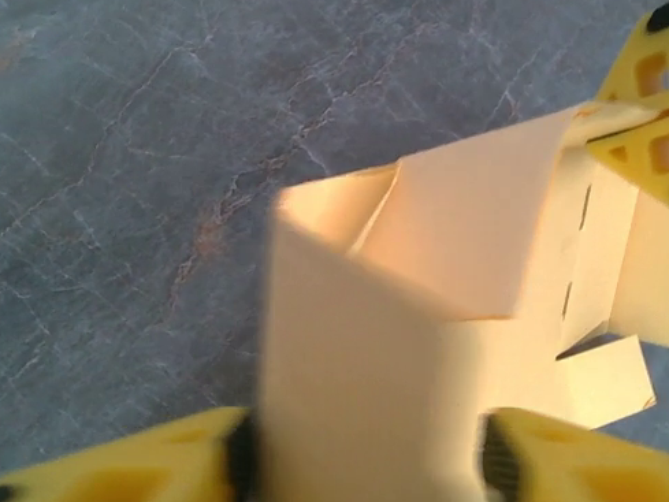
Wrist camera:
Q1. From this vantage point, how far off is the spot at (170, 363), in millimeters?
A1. Roughly 193 mm.

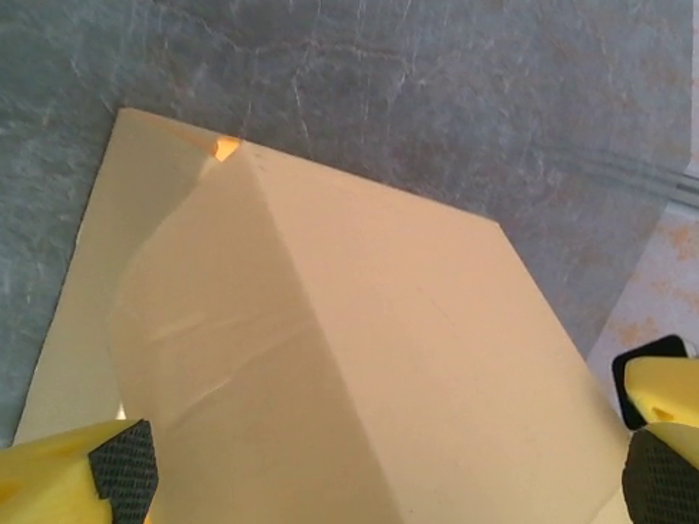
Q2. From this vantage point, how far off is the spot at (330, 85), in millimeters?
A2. Roughly 189 mm.

